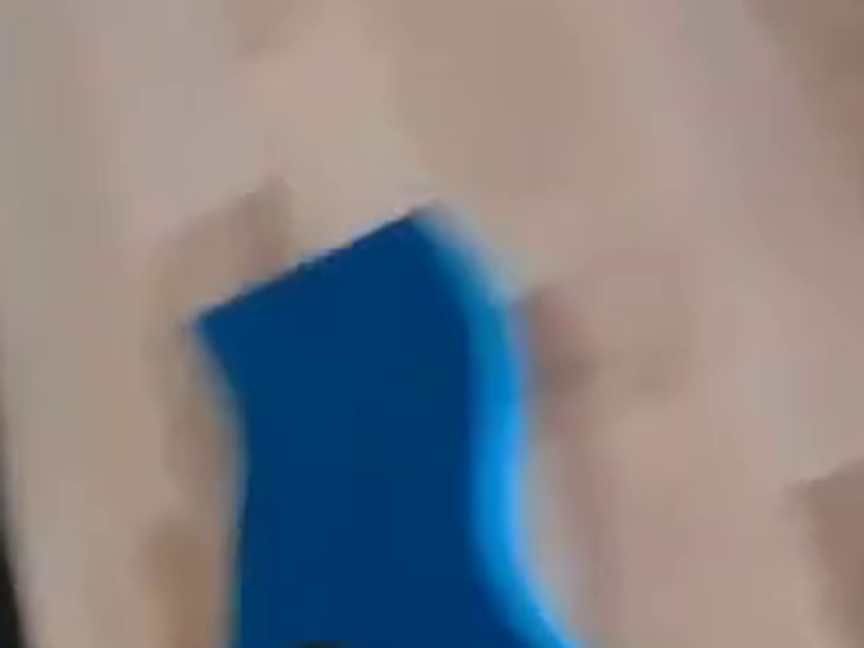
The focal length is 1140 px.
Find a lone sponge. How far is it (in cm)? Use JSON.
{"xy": [376, 492], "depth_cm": 23.9}
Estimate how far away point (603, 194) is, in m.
0.25
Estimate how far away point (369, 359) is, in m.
0.25
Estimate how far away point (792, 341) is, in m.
0.23
